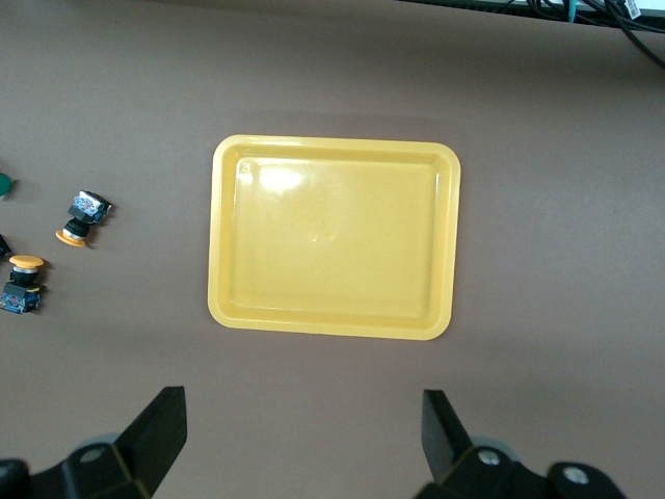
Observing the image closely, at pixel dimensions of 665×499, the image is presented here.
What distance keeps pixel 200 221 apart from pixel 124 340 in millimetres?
212

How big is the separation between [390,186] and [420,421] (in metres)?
0.337

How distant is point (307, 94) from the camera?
0.565 metres

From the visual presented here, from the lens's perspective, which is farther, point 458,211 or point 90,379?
point 90,379

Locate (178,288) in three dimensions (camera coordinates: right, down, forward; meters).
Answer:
(-0.229, 0.054, 0.586)

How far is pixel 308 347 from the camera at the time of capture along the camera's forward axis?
57.7 centimetres

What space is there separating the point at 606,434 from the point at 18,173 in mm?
930

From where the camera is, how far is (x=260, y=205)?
574 millimetres

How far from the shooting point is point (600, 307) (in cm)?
55.3

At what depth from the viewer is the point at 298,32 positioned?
1.844 feet

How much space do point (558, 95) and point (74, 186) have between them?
0.703 meters

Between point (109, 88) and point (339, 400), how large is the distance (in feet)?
1.843

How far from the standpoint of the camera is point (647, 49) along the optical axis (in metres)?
0.535

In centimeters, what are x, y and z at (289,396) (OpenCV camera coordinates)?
(-6.6, 21.1, 58.1)

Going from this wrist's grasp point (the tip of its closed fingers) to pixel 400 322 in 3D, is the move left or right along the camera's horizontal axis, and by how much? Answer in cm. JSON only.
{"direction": "right", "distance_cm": 10.2}

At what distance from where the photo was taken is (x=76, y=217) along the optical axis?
0.570 meters

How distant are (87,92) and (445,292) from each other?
23.13 inches

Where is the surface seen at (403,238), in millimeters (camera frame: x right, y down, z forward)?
(96, -18, 565)

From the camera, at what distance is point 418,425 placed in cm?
57.2

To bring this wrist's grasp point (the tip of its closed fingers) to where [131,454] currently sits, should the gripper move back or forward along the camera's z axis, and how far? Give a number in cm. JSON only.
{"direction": "back", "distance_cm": 5.2}

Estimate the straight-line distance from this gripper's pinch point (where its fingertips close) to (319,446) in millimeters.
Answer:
474

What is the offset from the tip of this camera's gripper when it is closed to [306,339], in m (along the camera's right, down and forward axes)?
(-0.031, 0.067, 0.413)

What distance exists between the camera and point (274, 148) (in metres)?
0.549
